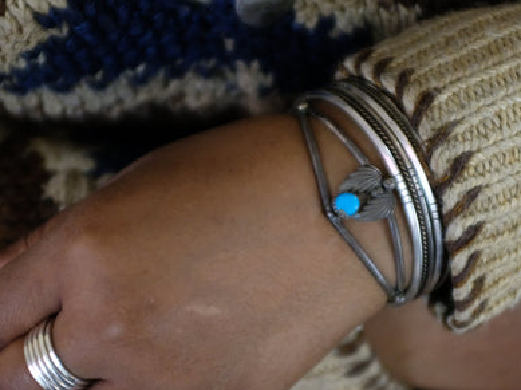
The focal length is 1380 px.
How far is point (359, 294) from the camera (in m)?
0.377
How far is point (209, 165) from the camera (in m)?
0.371
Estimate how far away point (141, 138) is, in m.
0.451
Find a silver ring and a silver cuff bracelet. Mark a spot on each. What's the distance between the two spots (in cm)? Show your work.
Silver ring: pixel (50, 363), depth ≈ 36.4 cm
Silver cuff bracelet: pixel (379, 186), depth ≈ 36.5 cm
Gap across the image ≈ 9.9 cm
Depth gap = 36.5 − 36.4 = 0.1 cm
Total distance = √(gap across the image² + depth gap²) = √(9.9² + 0.1²) = 9.9 cm
